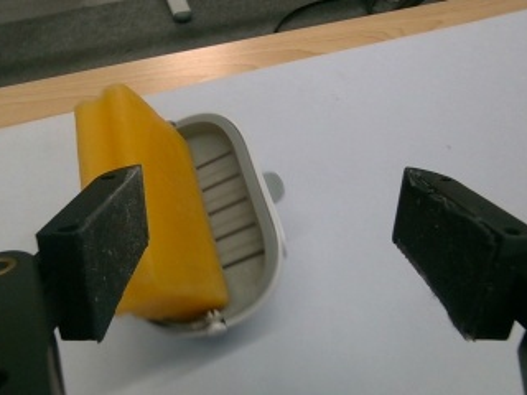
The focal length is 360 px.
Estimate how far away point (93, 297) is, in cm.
7.5
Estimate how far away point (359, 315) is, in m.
0.225
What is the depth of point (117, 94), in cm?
17.8
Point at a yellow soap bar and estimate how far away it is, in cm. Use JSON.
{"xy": [177, 287], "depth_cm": 15.1}
